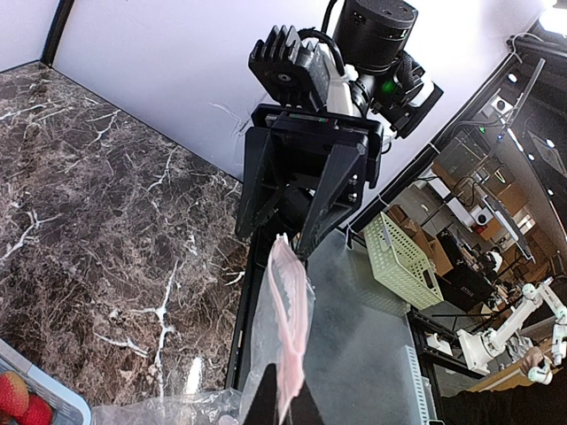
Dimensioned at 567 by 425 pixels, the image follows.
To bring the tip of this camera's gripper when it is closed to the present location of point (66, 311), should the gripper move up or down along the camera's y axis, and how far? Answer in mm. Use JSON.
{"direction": "down", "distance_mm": 63}

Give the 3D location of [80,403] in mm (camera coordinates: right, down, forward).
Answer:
(-159, 154, 177)

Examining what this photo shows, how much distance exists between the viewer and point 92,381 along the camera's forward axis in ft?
0.84

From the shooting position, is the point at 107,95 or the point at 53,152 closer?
the point at 53,152

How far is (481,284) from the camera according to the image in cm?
305.9

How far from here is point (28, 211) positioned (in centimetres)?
33.4

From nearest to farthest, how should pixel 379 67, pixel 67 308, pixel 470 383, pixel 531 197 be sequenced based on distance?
pixel 379 67, pixel 67 308, pixel 470 383, pixel 531 197

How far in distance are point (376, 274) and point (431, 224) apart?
357.8 centimetres

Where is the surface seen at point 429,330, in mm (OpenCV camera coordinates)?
(445, 341, 762)

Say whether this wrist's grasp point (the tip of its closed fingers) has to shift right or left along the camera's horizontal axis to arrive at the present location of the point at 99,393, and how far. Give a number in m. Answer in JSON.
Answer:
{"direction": "left", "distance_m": 0.195}

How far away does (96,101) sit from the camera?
59.4 centimetres

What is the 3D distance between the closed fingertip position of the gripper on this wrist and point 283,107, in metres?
0.19

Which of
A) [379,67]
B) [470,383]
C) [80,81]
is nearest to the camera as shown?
[379,67]

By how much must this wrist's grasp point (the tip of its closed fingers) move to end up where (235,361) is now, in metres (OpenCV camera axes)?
(-0.060, 0.154, 0.298)

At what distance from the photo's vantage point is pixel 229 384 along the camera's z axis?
1.177 ft

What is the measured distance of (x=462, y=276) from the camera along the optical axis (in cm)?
301.5

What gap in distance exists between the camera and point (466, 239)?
11.622 feet

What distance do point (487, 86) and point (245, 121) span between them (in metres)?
0.62

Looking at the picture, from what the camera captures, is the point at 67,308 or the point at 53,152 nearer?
the point at 67,308

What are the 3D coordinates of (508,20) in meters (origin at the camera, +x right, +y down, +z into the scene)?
(0.577, -0.478, 0.492)

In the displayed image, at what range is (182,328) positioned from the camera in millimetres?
381

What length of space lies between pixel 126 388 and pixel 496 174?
4.62 meters

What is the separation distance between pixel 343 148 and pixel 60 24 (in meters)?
0.84

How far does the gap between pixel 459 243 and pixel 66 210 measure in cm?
390.0

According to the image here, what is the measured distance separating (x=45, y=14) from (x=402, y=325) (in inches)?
48.61

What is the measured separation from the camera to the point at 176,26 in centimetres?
58.9
